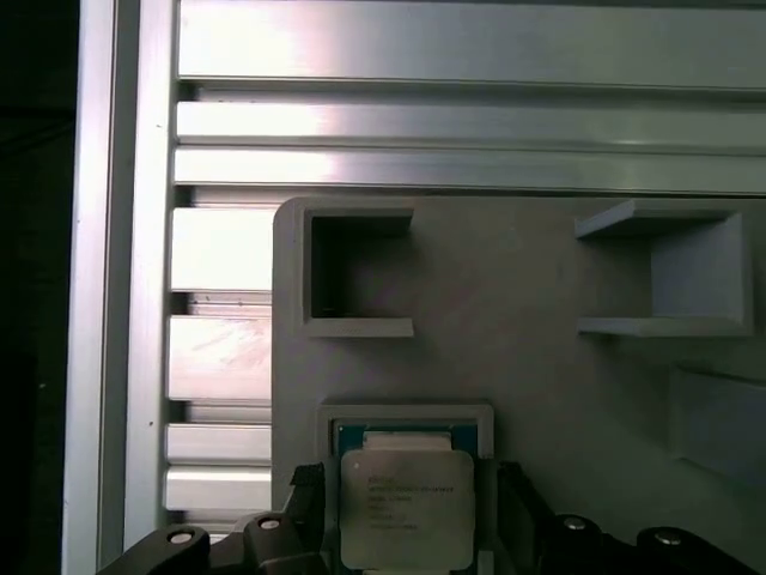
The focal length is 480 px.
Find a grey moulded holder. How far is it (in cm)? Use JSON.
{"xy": [695, 236], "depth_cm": 14.5}
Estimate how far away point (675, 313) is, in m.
0.156
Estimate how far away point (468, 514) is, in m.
0.151
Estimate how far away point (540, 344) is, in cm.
16.8
